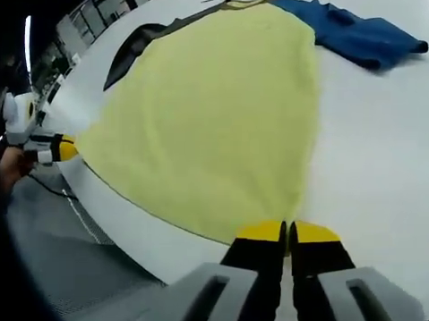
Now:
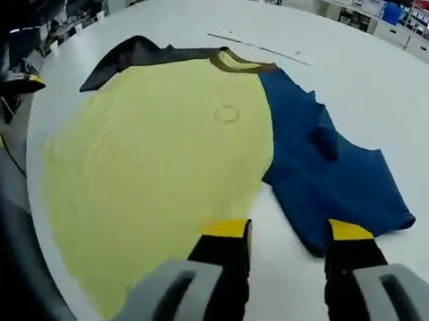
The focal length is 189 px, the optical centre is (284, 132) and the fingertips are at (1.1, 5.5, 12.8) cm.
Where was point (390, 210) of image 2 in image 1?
[404, 39]
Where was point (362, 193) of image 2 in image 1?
[381, 34]
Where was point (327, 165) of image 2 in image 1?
[349, 26]
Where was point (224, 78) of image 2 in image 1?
[242, 12]
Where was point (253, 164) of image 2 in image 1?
[302, 39]
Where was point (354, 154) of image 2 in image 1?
[363, 19]
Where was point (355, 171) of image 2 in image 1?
[369, 26]
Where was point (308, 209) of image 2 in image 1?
[353, 48]
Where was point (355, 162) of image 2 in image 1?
[366, 23]
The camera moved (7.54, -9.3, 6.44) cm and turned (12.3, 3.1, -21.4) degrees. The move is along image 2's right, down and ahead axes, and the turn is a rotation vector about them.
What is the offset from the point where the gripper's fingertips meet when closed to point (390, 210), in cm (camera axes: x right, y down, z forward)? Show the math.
Same point in image 1: (404, 39)
Lens distortion: too large to triangulate
Depth ≈ 15.5 cm
Right of the camera ≈ 10.6 cm
Down from the camera ≈ 7.7 cm
Offset = (right, down, depth) - fingertips = (10.6, 7.7, 15.5) - (1.1, 5.5, 12.8) = (9.5, 2.2, 2.7) cm
Would the fingertips close on that exact spot? no
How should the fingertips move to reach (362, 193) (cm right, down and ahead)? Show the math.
Same point in image 1: (381, 34)
Lens distortion: too large to triangulate
Depth ≈ 16.9 cm
Right of the camera ≈ 7.7 cm
Down from the camera ≈ 6.0 cm
Offset = (right, down, depth) - fingertips = (7.7, 6.0, 16.9) - (1.1, 5.5, 12.8) = (6.6, 0.5, 4.1) cm
Would the fingertips close on that exact spot? no
